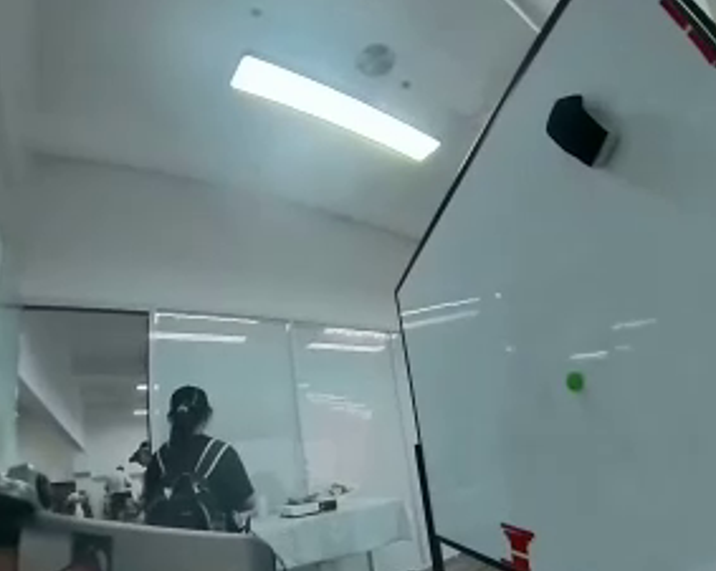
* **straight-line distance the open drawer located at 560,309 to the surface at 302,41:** Not in frame.
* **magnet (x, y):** 573,377
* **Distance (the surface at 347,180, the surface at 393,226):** 2.6 ft.
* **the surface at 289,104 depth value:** 6.3 ft.
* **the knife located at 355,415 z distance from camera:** Not in frame.
